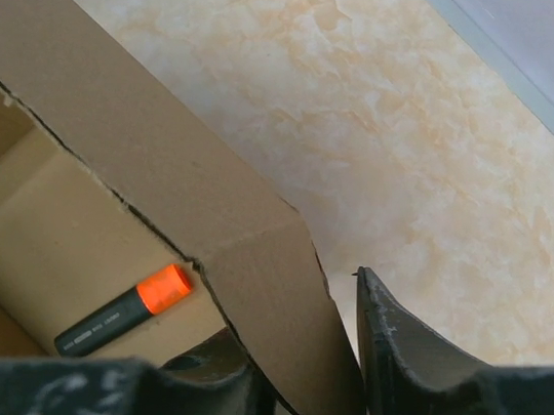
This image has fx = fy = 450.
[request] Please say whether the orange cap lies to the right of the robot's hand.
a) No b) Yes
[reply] a) No
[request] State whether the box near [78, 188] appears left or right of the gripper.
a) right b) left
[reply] b) left
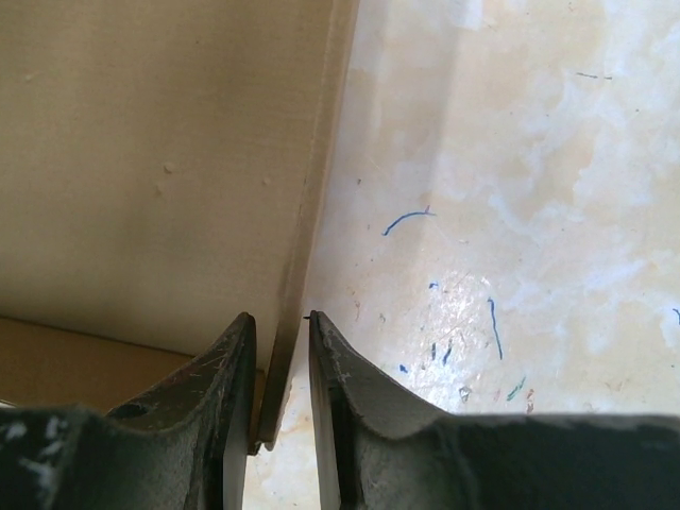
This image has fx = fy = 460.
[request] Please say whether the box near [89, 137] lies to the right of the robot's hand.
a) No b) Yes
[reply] a) No
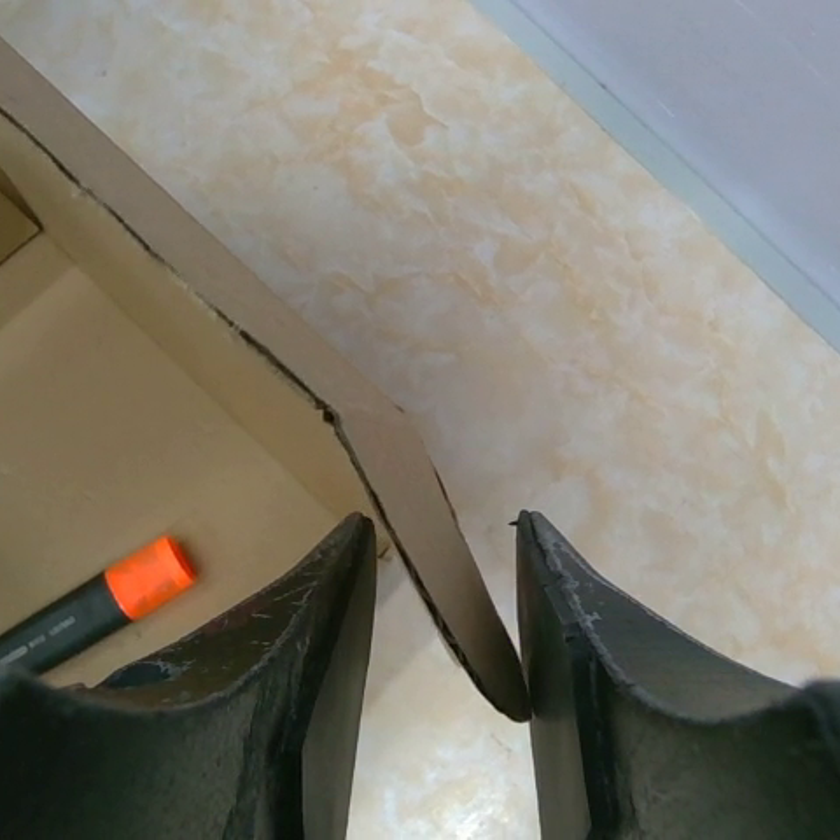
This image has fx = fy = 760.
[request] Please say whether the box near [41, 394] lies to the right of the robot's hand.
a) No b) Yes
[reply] a) No
